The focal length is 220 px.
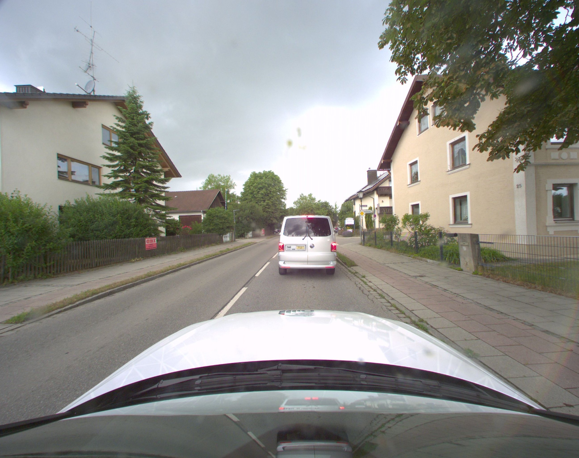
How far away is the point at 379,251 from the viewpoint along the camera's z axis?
11953mm

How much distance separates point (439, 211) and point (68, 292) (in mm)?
15560

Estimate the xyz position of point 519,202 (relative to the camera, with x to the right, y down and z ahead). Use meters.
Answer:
(8.43, -0.91, 8.07)

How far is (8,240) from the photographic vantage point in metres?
5.93

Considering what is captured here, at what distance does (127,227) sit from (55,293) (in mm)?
6082

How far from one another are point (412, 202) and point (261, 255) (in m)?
10.7

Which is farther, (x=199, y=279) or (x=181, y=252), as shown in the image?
(x=181, y=252)

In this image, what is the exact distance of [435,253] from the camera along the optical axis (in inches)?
322

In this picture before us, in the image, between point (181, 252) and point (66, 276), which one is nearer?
point (66, 276)

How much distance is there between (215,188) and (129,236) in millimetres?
33791

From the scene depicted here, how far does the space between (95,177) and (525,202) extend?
22.1m

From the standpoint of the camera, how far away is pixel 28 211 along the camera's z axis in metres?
6.00

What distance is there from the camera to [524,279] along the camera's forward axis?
4.87 metres

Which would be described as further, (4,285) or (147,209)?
(147,209)

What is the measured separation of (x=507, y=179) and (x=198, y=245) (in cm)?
1812

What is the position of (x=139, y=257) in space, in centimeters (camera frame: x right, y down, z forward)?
(-752, 143, 1060)

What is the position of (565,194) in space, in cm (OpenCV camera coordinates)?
(1046, -128, 834)

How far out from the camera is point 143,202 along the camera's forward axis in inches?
496

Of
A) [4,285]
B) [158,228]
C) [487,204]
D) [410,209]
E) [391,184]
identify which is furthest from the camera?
[391,184]

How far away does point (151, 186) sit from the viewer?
13.6m

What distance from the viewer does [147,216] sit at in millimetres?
11616

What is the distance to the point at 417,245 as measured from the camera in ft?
30.5

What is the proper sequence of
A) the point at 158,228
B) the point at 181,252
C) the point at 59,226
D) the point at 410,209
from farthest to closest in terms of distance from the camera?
the point at 410,209 > the point at 181,252 > the point at 158,228 > the point at 59,226
